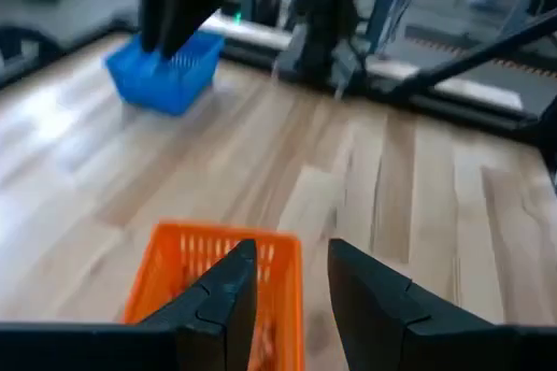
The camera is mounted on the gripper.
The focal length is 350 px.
Should the camera pan right to bring the blue basket near [160, 85] to the centre of the shot? no
Does the part of the orange basket near [189, 246] lie within pixel columns width / 2 to width? no
